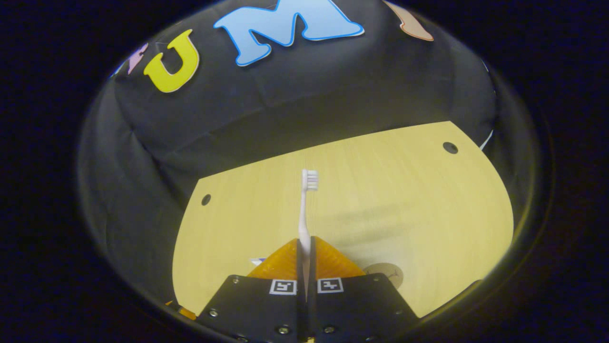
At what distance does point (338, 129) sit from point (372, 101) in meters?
0.155

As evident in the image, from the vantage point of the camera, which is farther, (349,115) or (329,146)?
(329,146)

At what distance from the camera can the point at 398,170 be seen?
341mm

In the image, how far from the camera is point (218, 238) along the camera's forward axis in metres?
0.348

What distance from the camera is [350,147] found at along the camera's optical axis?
46.4 centimetres

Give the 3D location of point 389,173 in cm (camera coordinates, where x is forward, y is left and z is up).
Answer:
(34.6, -21.5, 0.7)

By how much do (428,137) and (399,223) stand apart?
362mm

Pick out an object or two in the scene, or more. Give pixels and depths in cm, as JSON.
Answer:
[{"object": "toothbrush", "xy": [303, 220], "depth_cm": 14.2}, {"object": "coaster", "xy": [396, 274], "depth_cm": 17.5}]

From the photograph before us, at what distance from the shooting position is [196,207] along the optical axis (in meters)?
0.477

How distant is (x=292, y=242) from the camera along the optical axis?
12.8 centimetres

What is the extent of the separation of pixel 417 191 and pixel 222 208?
549 mm

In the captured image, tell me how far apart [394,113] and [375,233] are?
1.368ft

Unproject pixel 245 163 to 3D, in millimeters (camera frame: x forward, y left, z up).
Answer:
(589, 242, 57)

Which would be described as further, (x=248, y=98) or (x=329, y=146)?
(x=329, y=146)

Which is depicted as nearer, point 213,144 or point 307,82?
point 307,82

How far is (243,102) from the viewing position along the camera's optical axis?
0.369 metres

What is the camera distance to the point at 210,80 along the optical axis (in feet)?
0.943

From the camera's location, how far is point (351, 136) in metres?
0.493
